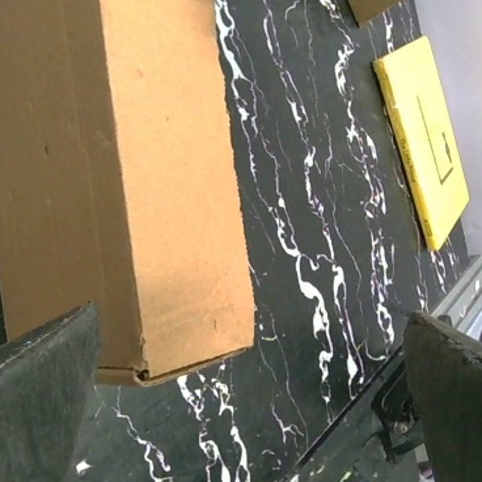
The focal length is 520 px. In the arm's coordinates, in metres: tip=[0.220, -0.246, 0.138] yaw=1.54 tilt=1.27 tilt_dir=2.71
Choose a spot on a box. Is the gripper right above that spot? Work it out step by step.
Box: pixel (97, 80)
Spot straight below the gripper: (177, 326)
Error right in the picture ≈ -0.033 m
Error up in the picture ≈ 0.076 m
Picture right, in the arm's axes = (cos(yaw), sin(yaw)) = (cos(1.54), sin(1.54)) = (0.031, 1.000)
Picture up, in the arm's axes = (-sin(yaw), cos(yaw)) = (-1.000, 0.031)
Move = error right × picture right + error up × picture up = -0.033 × (0.031, 1.000) + 0.076 × (-1.000, 0.031) = (-0.077, -0.031) m
Target = tip + move = (0.220, -0.246) + (-0.077, -0.031) = (0.143, -0.277) m
Length of the move = √((-0.077)² + (-0.031)²) = 0.083 m
Lined up (within 0.02 m)? 0.083 ≥ 0.02, so no
